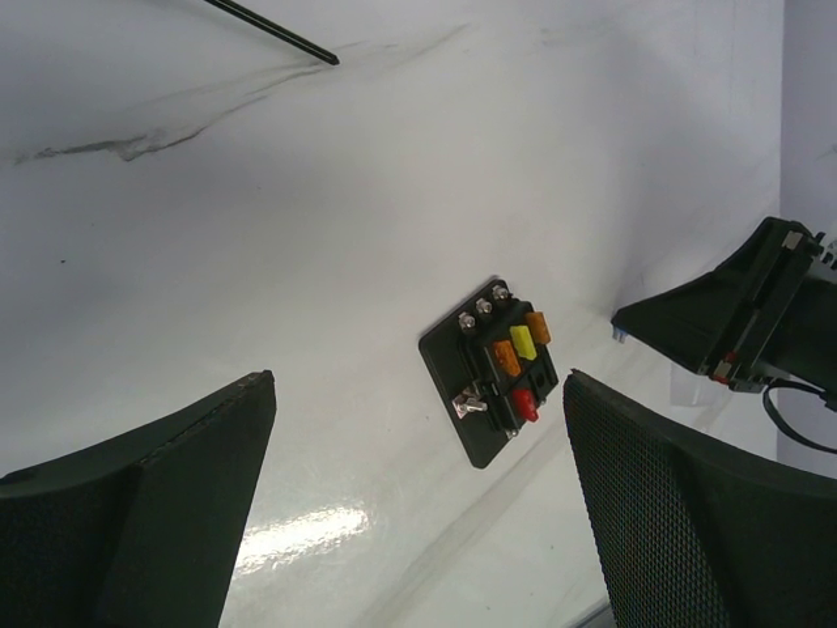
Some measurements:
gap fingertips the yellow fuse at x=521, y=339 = 133 millimeters
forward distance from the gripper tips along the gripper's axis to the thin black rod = 144 millimeters
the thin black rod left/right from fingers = left: 34 millimeters
